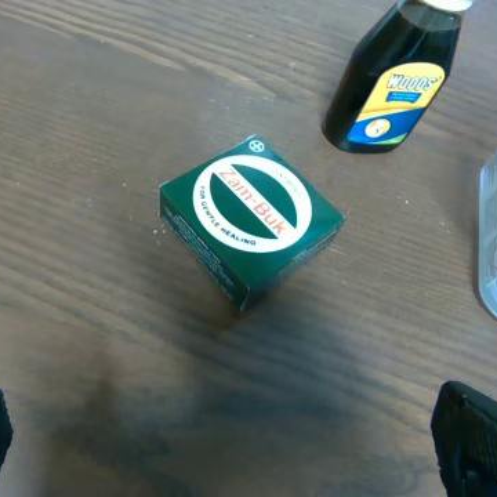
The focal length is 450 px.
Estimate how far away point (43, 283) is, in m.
0.204
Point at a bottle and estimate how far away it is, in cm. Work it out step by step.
Pixel: (398, 68)
Opposite edges: (353, 51), (438, 89)
Span in pixels = √((438 - 353)² + (89 - 51)²) = 93 px
Actual span ≈ 4.9 cm
Distance from the camera = focal length × actual span / span in pixels = 450 × 4.9 / 93 = 23.7 cm
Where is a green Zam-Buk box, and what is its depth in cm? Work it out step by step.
Pixel: (245, 211)
Opposite edges: (207, 163), (295, 268)
Span in pixels = √((295 - 207)² + (268 - 163)²) = 137 px
Actual span ≈ 6.5 cm
Distance from the camera = focal length × actual span / span in pixels = 450 × 6.5 / 137 = 21.4 cm
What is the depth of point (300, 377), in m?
0.196
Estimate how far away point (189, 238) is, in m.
0.210
